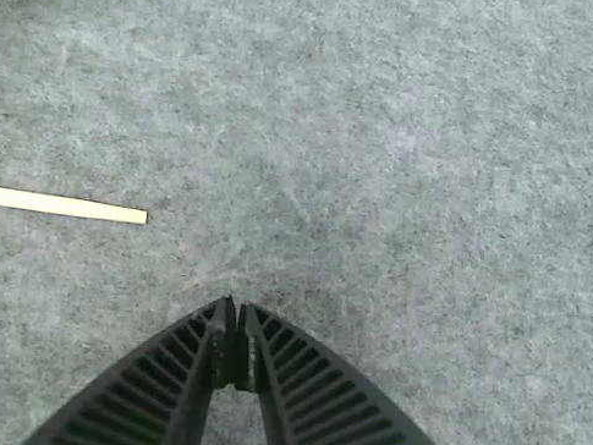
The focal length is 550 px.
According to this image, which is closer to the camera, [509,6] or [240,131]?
[240,131]

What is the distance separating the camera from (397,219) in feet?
0.734

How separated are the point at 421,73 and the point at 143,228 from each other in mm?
151

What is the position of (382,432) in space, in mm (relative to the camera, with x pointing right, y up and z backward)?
(13, -32, -87)

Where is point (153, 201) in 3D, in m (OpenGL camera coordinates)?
(-0.049, 0.007, -0.188)

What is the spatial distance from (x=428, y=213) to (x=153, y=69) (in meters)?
0.124

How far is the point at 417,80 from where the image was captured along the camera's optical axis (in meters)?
0.256

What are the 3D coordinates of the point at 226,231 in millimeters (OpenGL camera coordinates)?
(-25, -3, -193)

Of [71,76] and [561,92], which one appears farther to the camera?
[561,92]

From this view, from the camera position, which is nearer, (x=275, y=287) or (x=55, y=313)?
(x=55, y=313)

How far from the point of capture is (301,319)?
0.641ft

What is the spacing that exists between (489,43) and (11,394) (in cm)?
26.2

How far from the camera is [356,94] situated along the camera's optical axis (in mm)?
240

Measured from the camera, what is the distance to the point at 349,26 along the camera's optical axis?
253mm

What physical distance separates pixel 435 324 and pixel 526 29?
18.1cm

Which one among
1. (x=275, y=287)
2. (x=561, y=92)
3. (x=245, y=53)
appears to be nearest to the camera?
(x=275, y=287)

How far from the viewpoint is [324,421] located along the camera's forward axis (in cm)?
9.2

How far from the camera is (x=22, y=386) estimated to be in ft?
0.512

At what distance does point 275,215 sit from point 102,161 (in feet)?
0.209

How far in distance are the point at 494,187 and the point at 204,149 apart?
0.131m

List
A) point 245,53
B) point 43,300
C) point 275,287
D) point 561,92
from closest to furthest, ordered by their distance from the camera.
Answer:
point 43,300 → point 275,287 → point 245,53 → point 561,92

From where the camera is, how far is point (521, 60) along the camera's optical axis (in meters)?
0.288

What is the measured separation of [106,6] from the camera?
20.9 centimetres
